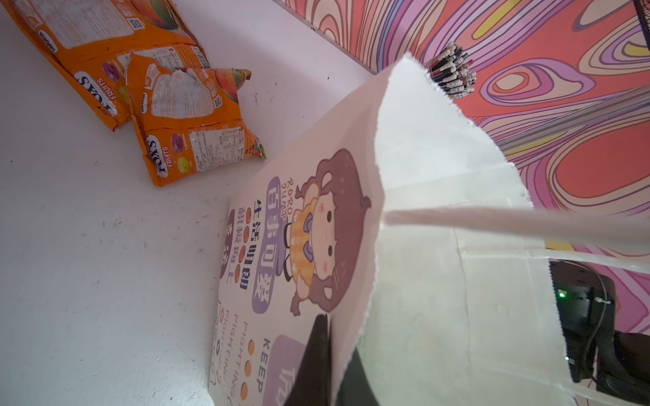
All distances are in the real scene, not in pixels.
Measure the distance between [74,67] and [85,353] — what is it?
252 mm

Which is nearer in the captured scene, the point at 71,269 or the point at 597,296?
the point at 71,269

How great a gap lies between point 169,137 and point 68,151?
0.297 ft

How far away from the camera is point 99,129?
241 mm

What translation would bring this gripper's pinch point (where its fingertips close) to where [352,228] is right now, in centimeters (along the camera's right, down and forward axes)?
(1.1, -4.0, -0.2)

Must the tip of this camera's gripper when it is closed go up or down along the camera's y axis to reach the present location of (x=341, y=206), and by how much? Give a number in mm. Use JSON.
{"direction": "up", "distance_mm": 48}

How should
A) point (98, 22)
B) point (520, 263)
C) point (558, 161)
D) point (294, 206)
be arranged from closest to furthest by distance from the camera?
point (294, 206)
point (520, 263)
point (98, 22)
point (558, 161)

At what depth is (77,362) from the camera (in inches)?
7.88

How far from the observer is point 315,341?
0.253ft

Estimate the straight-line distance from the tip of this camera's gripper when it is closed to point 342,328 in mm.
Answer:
20

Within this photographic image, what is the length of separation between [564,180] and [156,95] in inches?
39.05

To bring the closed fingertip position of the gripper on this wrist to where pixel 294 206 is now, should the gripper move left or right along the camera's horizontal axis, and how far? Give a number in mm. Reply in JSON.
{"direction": "left", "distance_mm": 20}

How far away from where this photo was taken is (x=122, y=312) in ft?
0.73

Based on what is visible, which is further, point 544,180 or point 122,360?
point 544,180

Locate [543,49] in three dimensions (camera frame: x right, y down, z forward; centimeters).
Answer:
(49.7, -32.1, 52.2)

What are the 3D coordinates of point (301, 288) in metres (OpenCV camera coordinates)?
(-0.013, 0.042, 0.115)

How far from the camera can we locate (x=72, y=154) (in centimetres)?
22.5

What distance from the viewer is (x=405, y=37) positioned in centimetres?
51.0

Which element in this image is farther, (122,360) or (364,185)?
(122,360)

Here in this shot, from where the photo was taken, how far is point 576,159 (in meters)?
0.67

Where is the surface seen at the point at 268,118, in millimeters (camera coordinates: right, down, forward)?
(-94, -119, 360)

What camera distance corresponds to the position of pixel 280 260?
0.14m

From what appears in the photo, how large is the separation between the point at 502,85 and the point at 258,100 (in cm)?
64.8

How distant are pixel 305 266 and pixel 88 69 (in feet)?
0.96

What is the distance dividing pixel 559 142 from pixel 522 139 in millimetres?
93

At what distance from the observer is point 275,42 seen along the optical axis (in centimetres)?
40.2

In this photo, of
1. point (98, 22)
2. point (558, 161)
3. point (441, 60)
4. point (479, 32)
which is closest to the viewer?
point (98, 22)
